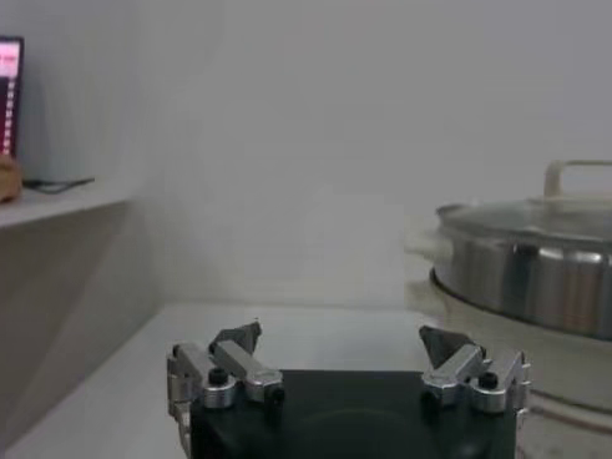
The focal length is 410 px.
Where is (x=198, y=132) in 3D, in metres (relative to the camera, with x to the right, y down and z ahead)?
(-0.189, -0.170, 0.734)

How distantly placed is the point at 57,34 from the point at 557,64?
0.859 m

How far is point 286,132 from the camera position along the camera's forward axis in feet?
2.374

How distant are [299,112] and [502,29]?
36.9cm

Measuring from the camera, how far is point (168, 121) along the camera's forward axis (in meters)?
0.735

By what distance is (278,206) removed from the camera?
747mm

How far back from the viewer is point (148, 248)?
77.7 cm

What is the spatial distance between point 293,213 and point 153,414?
0.403 meters

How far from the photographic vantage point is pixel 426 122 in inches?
27.69

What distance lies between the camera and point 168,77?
2.369 ft

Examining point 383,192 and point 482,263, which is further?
point 383,192

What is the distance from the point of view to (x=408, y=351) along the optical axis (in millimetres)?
583

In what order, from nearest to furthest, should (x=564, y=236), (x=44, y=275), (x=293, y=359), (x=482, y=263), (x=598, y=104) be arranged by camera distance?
1. (x=564, y=236)
2. (x=482, y=263)
3. (x=293, y=359)
4. (x=598, y=104)
5. (x=44, y=275)

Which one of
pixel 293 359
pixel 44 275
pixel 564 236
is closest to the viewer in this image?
pixel 564 236

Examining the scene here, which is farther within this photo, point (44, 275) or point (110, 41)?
point (44, 275)

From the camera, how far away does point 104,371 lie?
0.531m

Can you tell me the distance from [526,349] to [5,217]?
54.9 cm

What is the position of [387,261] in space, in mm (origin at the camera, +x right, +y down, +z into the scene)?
(150, 59, 751)

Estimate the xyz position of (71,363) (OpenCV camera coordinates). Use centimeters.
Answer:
(-46.0, 26.3, 82.3)

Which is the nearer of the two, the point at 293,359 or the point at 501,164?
the point at 293,359

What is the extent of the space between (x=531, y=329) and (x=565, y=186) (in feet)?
1.668

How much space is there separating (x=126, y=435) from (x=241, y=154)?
0.472 metres

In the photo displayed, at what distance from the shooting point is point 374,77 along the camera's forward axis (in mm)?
697
